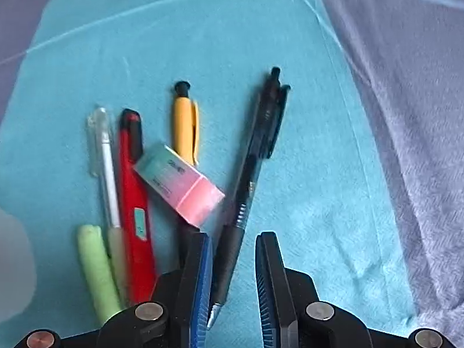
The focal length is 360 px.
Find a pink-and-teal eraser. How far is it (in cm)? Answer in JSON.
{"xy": [178, 183], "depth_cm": 15.8}
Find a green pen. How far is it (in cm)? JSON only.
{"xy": [98, 276], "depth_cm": 15.3}
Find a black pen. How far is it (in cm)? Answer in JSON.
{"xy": [253, 160], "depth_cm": 17.3}
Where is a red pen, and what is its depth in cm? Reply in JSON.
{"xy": [136, 194], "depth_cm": 17.4}
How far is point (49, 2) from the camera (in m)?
0.316
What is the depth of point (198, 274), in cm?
9.5
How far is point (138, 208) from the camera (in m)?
0.171
